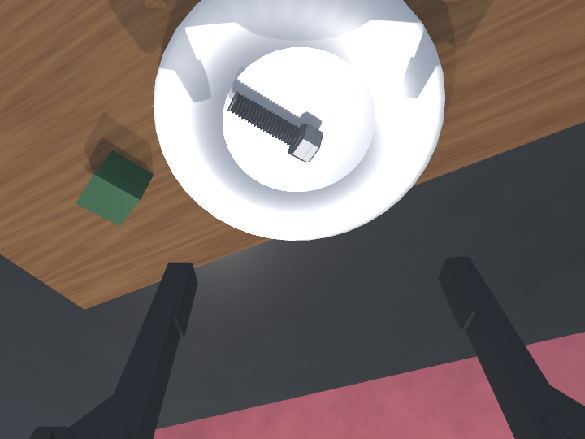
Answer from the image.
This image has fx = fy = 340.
**Question:** Range to the plate @ column 301, row 78?
[a] 12.2 in
[b] 7.1 in
**Answer:** [b] 7.1 in

**Question:** Give an estimate of the distance between the plate @ column 301, row 78 and the cube @ column 114, row 189.
[a] 3.0 in
[b] 4.8 in
**Answer:** [b] 4.8 in

**Question:** Which of the two, the cube @ column 114, row 189 or the surface at column 314, row 332, is further from the camera?
[a] the surface at column 314, row 332
[b] the cube @ column 114, row 189
**Answer:** [a] the surface at column 314, row 332

**Question:** What's the z-distance of the bolt @ column 279, row 128 from the camera?
[a] 7.2 in
[b] 1.8 in
[c] 3.6 in
[d] 0.9 in
**Answer:** [a] 7.2 in

**Question:** Quick check: how far is the surface at column 389, row 47 from the bolt @ column 279, row 128?
[a] 5.7 in
[b] 2.6 in
**Answer:** [b] 2.6 in

